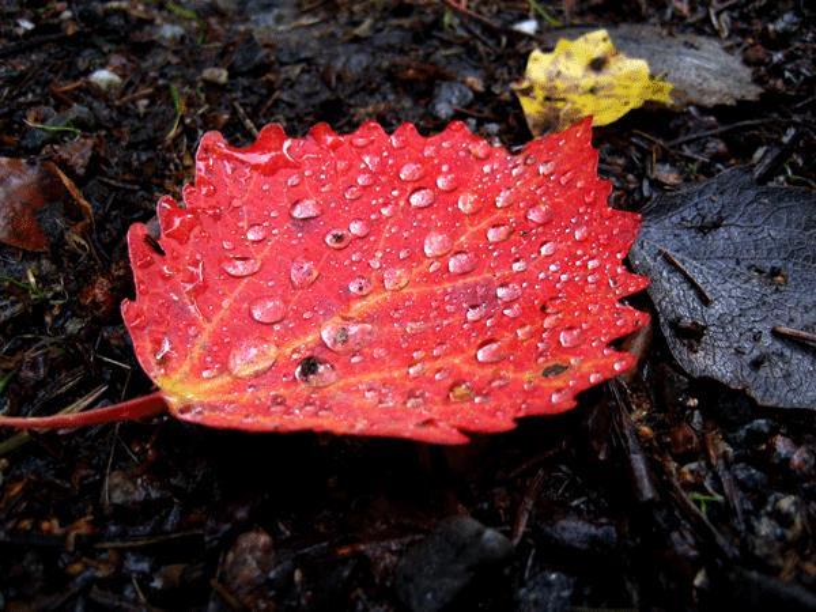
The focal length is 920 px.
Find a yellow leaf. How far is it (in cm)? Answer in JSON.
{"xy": [585, 83], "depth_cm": 12.8}
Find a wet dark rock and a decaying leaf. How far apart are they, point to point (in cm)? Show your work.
Wet dark rock: pixel (581, 536), depth: about 9.1 cm
Decaying leaf: pixel (384, 284), depth: about 9.0 cm
Difference across the image: about 3.2 cm
Depth difference = 9.1 - 9.0 = 0.1 cm
Total distance = sqrt(difference across the image^2 + depth difference^2) = sqrt(3.2^2 + 0.1^2) = 3.2 cm
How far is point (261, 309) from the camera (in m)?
0.088
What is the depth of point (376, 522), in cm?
9.1
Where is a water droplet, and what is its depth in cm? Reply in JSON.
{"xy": [347, 336], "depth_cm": 8.6}
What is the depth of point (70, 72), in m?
0.135
